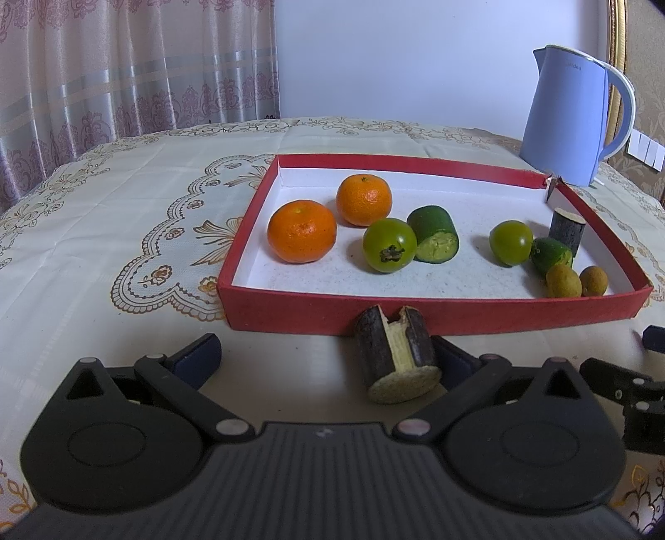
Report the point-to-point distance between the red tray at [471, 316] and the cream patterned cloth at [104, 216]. Roughly 346 mm
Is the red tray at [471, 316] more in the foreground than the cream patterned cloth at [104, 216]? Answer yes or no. Yes
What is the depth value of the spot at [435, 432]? Roughly 57 mm
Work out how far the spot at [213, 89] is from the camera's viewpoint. Roughly 932 mm
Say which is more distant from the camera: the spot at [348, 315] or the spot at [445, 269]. The spot at [445, 269]
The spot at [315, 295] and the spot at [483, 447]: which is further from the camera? The spot at [315, 295]
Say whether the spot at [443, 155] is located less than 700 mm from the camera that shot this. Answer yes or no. Yes
